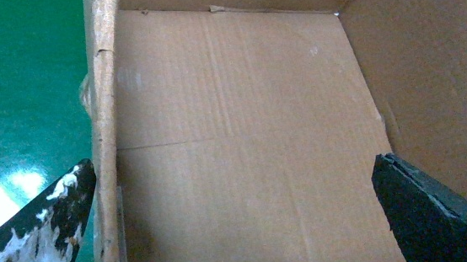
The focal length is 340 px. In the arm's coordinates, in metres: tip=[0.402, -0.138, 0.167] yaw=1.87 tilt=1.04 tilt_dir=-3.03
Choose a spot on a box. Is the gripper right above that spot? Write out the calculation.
Box: at (294, 11)
Where the gripper would land: (152, 233)
Error right in the image ≈ 0.158 m
Error up in the image ≈ 0.251 m
Image right, in the arm's axes = (cos(yaw), sin(yaw)) = (cos(1.87), sin(1.87)) = (-0.295, 0.956)
Image up, in the arm's axes = (-sin(yaw), cos(yaw)) = (-0.956, -0.295)
Move = error right * image right + error up * image up = 0.158 * (-0.295, 0.956) + 0.251 * (-0.956, -0.295) = (-0.287, 0.077) m
New position = tip + move = (0.402, -0.138) + (-0.287, 0.077) = (0.115, -0.061) m
Length of the move = sqrt((-0.287)^2 + 0.077^2) = 0.297 m
Lined up (within 0.02 m)? 0.297 >= 0.02, so no
